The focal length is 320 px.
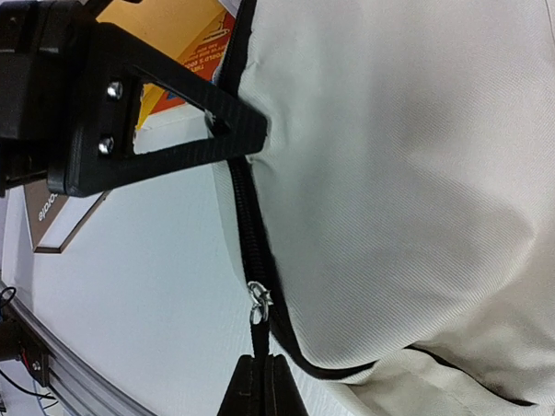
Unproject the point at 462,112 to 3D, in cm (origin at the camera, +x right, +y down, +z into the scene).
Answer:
(8.7, -4.5, 12.8)

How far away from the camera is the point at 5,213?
455 mm

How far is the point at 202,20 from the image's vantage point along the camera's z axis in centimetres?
22.2

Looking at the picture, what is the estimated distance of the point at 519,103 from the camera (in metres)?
0.116

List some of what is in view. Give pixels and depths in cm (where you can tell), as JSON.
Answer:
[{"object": "zipper pull strap", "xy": [258, 333]}, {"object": "small metal ring", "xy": [260, 306]}, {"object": "bag", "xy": [413, 169], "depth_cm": 13.6}]

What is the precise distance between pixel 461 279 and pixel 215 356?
191 mm

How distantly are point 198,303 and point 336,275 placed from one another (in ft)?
0.474

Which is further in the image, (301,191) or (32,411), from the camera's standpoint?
(32,411)

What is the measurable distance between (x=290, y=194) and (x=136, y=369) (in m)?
0.251

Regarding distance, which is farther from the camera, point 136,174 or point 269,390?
point 136,174

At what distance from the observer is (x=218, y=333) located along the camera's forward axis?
233 millimetres

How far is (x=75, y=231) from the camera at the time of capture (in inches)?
12.61

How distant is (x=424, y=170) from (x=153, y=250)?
23.1 centimetres

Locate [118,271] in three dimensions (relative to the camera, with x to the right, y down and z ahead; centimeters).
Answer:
(-16.0, 6.4, 28.7)

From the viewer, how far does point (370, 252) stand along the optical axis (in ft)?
0.459

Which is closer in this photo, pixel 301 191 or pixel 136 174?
pixel 136 174

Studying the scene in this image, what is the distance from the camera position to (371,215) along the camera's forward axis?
0.463ft

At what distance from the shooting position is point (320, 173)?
0.482ft
